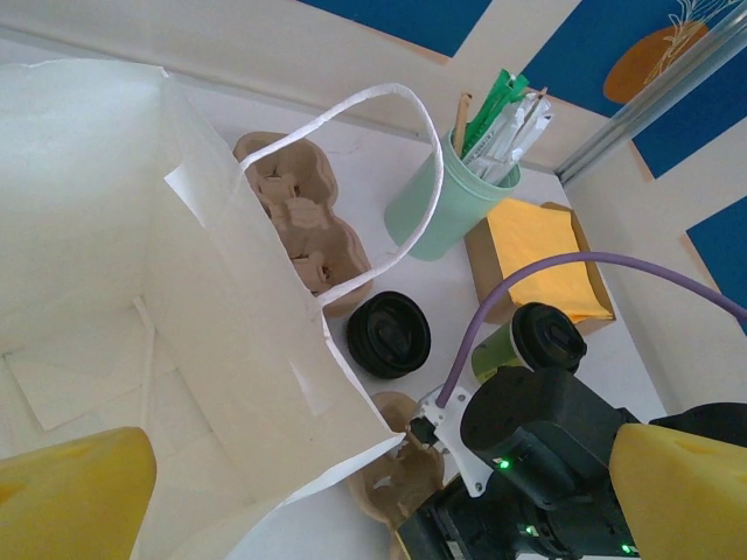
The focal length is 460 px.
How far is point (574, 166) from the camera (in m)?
0.939
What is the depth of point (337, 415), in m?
0.208
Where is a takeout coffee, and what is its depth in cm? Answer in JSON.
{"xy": [539, 341], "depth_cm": 46.9}
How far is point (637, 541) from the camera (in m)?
0.087
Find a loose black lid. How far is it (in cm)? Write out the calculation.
Position in the image: (390, 336)
Endpoints: (350, 355), (423, 318)
Apparent size = √((423 − 350)² + (355 − 318)²) = 82 px
True size ≈ 9.3 cm
Distance = focal length × true size / apparent size = 460 × 9.3 / 82 = 52.2 cm
